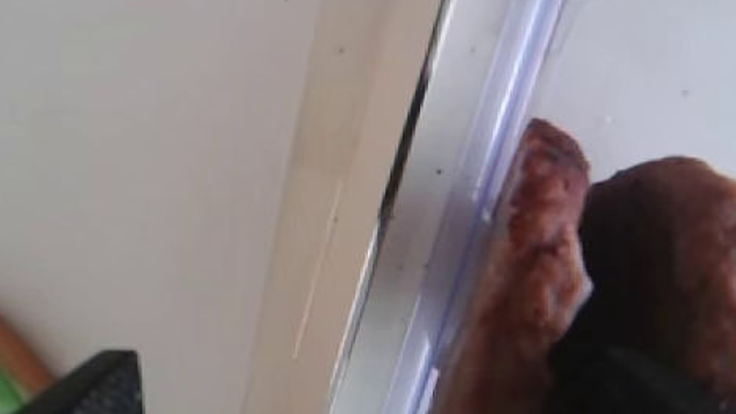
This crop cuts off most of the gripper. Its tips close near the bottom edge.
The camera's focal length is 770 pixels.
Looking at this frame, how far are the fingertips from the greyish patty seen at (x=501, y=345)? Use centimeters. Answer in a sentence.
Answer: The gap from the gripper tips to the greyish patty seen at (x=501, y=345) is around 2.3 centimetres.
